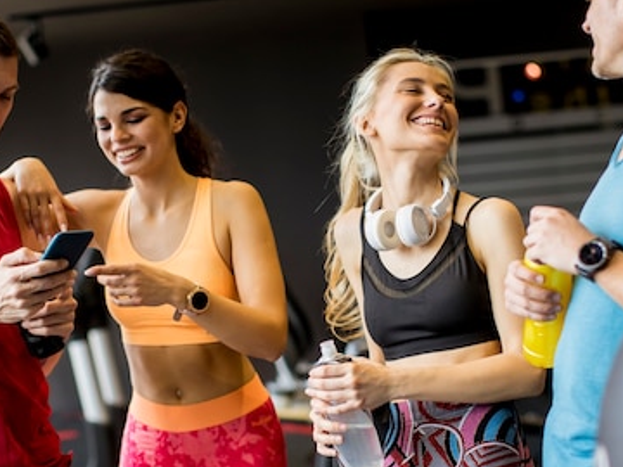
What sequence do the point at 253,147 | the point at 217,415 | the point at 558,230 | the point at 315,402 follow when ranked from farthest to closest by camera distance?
the point at 253,147
the point at 217,415
the point at 315,402
the point at 558,230

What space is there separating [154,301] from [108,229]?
414 millimetres

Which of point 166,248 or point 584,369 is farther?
point 166,248

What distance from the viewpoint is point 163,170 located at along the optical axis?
2.31 metres

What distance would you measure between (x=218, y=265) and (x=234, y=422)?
0.32 m

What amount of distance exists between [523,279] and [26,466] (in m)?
0.95

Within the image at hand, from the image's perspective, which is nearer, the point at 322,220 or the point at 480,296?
the point at 480,296

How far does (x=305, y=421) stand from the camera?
19.1 ft

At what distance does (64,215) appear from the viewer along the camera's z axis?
7.46 ft

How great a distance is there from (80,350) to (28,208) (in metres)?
3.37

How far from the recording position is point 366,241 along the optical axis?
6.74 ft

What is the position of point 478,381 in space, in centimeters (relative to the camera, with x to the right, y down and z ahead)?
(27, 24, 180)

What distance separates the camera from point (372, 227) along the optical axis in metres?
1.98

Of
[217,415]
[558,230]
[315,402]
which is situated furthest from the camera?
[217,415]

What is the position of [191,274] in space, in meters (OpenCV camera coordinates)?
(-0.24, 0.08, 2.21)

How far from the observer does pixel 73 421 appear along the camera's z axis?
676 centimetres

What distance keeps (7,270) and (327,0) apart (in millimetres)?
4787

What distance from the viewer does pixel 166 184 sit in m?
2.31

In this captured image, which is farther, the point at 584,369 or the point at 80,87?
the point at 80,87

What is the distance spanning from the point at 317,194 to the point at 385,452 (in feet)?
16.4

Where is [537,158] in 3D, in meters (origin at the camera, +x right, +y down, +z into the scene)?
(1.40, -0.47, 6.85)

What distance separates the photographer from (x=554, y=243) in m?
1.43

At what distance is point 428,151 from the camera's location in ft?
6.59
